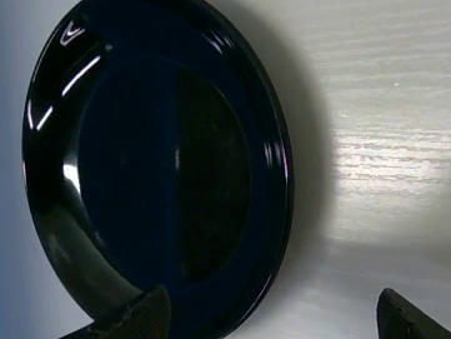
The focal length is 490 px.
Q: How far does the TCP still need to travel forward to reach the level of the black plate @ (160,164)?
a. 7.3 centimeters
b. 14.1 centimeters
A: a
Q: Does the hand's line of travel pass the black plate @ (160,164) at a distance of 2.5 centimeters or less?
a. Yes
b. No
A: b
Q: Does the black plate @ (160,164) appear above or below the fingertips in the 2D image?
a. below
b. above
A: b
